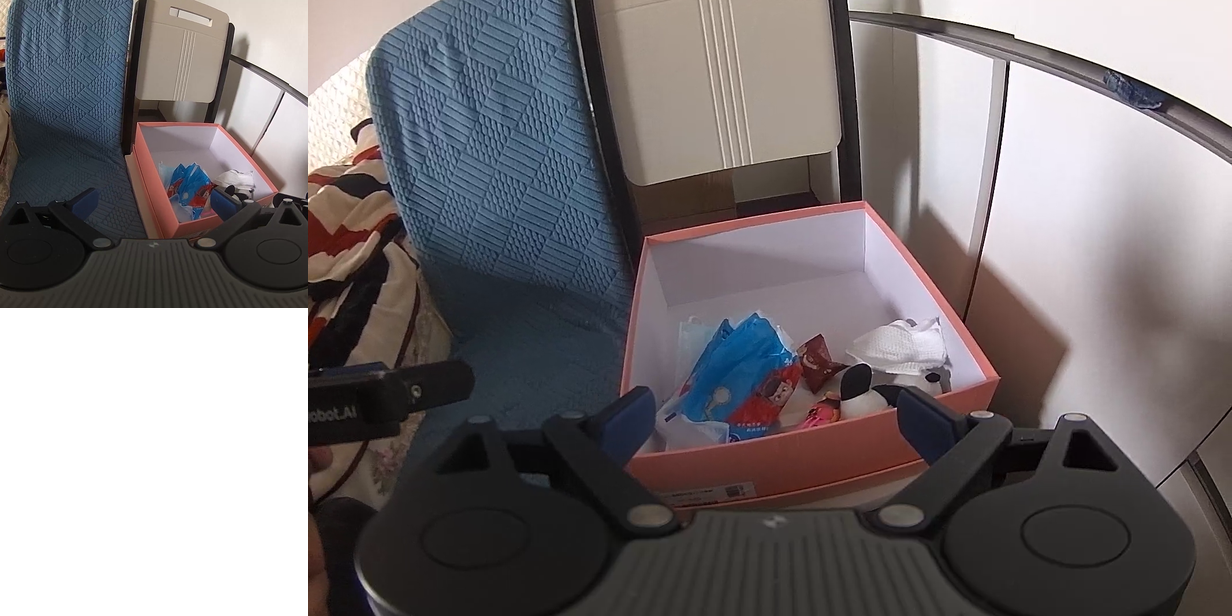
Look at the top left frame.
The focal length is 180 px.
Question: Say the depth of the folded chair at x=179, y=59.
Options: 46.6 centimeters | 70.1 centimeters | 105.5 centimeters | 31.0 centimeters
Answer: 46.6 centimeters

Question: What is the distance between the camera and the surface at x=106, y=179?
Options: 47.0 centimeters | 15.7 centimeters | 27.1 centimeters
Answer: 47.0 centimeters

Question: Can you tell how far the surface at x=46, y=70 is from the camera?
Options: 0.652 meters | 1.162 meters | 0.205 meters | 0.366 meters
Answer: 0.366 meters

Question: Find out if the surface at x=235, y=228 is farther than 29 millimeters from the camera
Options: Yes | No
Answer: Yes

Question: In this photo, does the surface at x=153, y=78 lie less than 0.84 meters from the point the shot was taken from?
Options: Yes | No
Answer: Yes

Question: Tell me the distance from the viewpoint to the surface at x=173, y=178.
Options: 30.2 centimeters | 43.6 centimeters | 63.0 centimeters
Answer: 43.6 centimeters

